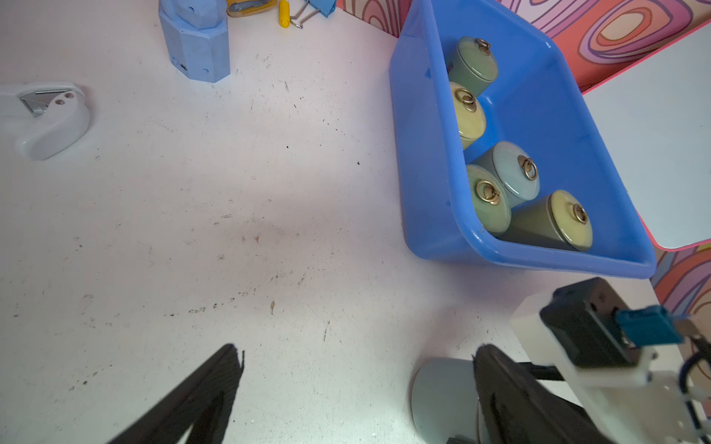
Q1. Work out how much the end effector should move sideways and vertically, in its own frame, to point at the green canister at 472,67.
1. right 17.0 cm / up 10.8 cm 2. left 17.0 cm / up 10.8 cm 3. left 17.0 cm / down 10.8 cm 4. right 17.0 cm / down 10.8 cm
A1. 1

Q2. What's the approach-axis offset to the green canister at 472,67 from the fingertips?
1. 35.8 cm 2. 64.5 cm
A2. 1

